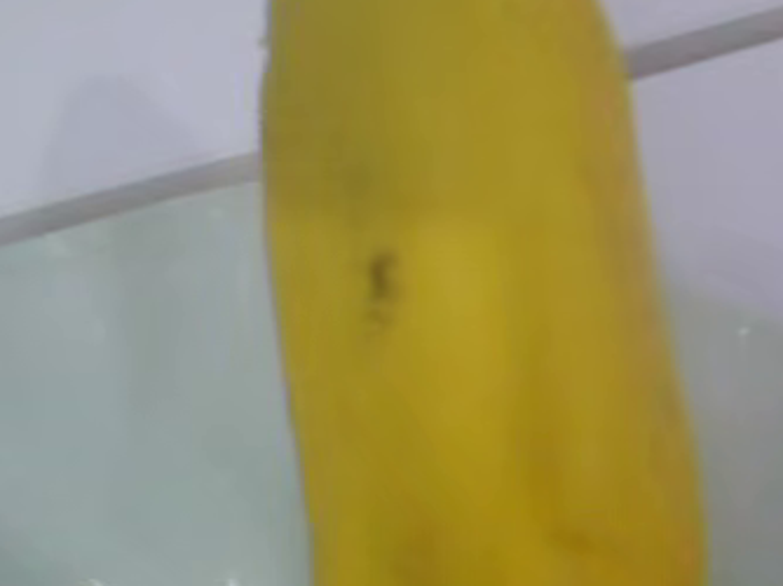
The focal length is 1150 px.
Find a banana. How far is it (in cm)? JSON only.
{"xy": [488, 413], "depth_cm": 9.3}
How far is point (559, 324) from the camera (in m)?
0.095
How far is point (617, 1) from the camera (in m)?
0.241
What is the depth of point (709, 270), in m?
0.220
